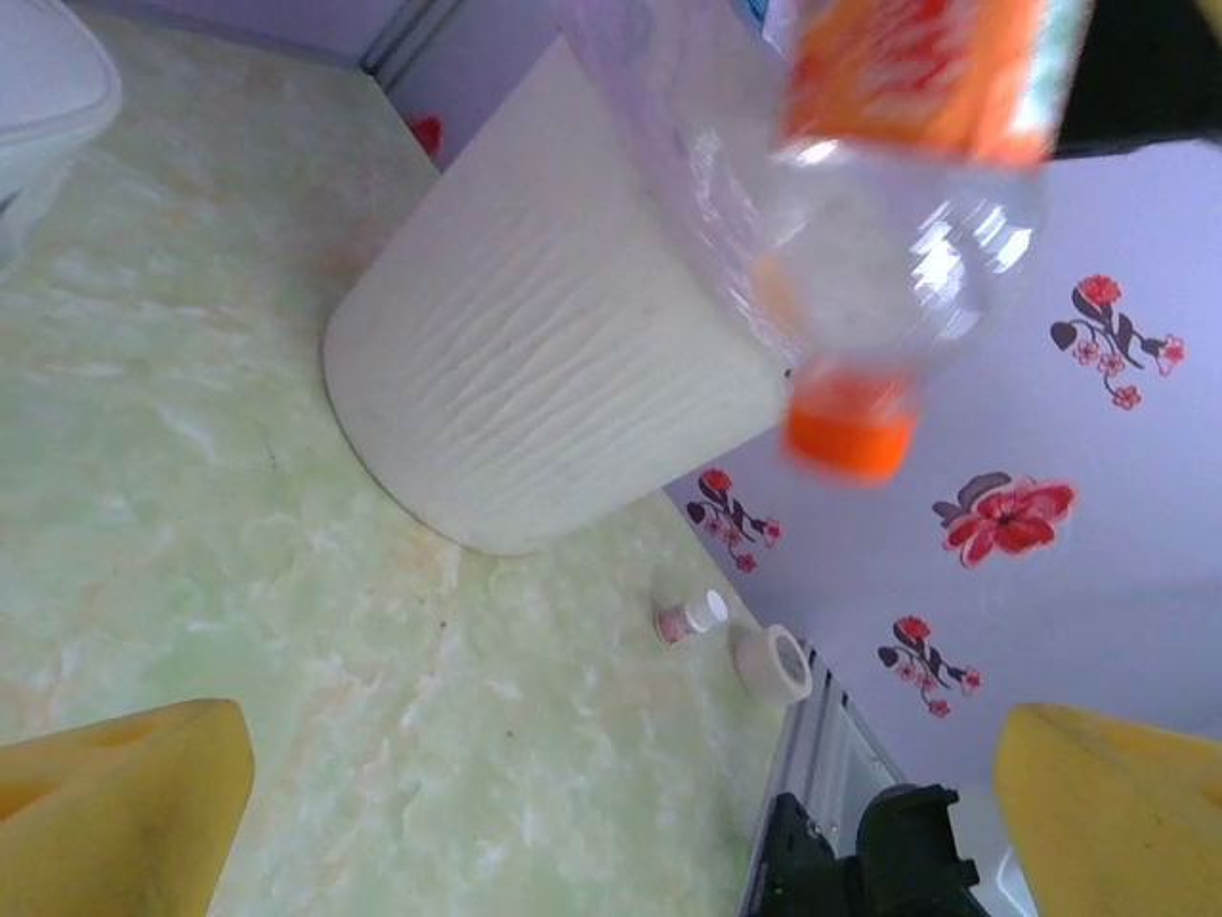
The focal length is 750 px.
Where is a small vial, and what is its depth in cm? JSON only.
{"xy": [690, 619], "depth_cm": 56.9}
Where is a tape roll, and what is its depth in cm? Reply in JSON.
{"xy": [770, 660], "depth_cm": 63.4}
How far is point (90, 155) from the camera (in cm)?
40.1
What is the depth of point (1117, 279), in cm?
57.9
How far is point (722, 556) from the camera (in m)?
0.797
